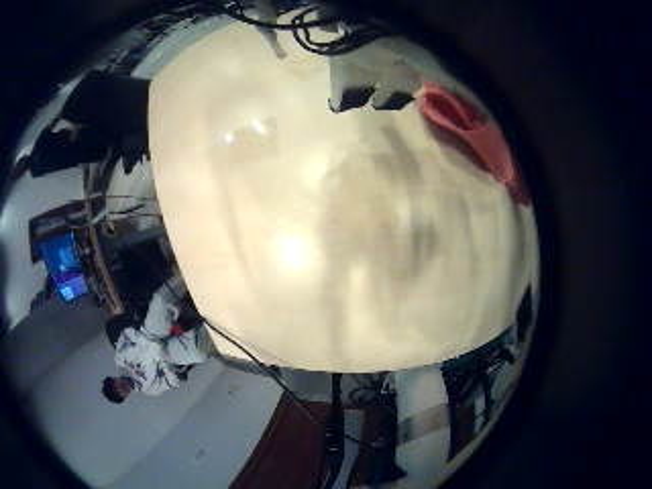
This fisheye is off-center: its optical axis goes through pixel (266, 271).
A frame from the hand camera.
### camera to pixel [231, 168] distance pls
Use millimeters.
Depth: 163 millimeters.

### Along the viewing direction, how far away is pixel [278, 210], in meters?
Somewhere near 0.16 meters.

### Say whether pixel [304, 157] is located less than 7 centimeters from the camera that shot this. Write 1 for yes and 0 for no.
0

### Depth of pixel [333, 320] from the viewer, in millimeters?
Maybe 182 millimeters.

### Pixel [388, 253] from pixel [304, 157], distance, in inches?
It's about 5 inches.

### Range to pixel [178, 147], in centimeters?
Approximately 18 centimeters.

